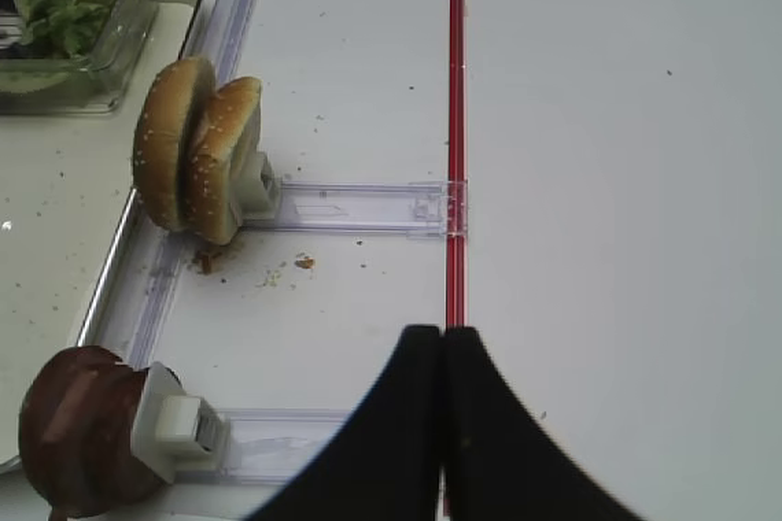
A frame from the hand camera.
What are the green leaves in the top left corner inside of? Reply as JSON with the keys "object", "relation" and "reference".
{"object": "green leaves", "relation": "in", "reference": "clear container"}
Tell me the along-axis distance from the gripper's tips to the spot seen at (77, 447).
10.0cm
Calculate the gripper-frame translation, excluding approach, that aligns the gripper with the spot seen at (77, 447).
13.4cm left; 10.5cm down
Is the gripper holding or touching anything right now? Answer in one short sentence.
The gripper doesn't appear to be holding anything.
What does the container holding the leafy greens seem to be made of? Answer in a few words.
Clear plastic
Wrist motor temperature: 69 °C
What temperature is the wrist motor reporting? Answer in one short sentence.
The wrist motor is reporting 69 °C.
